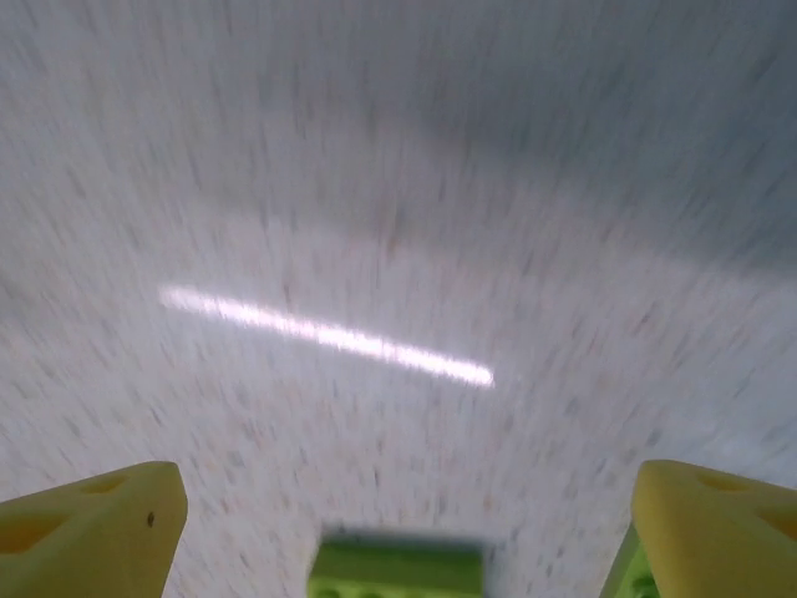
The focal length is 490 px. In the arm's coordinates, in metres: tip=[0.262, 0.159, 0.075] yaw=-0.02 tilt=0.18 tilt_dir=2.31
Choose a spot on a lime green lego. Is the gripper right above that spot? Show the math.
Lime green lego: pixel (350, 569)
Going straight down, the gripper lands at: (432, 342)
Offset right in the image ≈ -0.030 m
Offset up in the image ≈ -0.092 m
Image right, in the arm's axes = (cos(yaw), sin(yaw)) = (cos(-0.02), sin(-0.02)) = (1.000, -0.020)
Image up, in the arm's axes = (-sin(yaw), cos(yaw)) = (0.020, 1.000)
Move = offset right × image right + offset up × image up = -0.030 × (1.000, -0.020) + (-0.092) × (0.020, 1.000) = (-0.032, -0.091) m
New position = tip + move = (0.262, 0.159) + (-0.032, -0.091) = (0.230, 0.068) m
Length of the move = √((-0.032)² + (-0.091)²) = 0.096 m
Lined up (within 0.02 m)? 0.096 ≥ 0.02, so no
